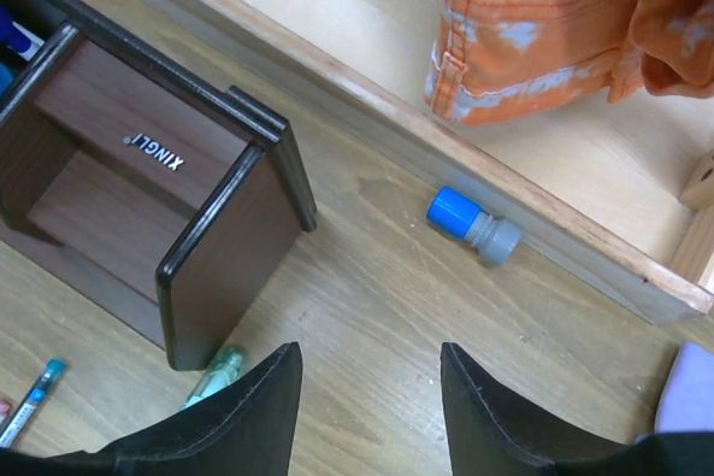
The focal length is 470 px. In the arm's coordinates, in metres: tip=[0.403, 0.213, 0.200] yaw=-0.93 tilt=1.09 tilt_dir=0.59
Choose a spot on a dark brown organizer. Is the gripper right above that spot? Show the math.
Dark brown organizer: at (78, 193)
Spot straight below the gripper: (358, 378)
Offset right in the image ≈ -0.149 m
Offset up in the image ≈ 0.093 m
Image right, in the arm's axes = (cos(yaw), sin(yaw)) = (cos(-0.93), sin(-0.93)) = (0.598, -0.802)
Image up, in the arm's axes = (-sin(yaw), cos(yaw)) = (0.802, 0.598)
Move = offset right · image right + offset up · image up = -0.149 · (0.598, -0.802) + 0.093 · (0.802, 0.598) = (-0.015, 0.175) m
Target = tip + move = (0.403, 0.213) + (-0.015, 0.175) = (0.388, 0.388) m
Distance to move = √((-0.015)² + 0.175²) = 0.176 m
Lined up (within 0.02 m)? 0.176 ≥ 0.02, so no
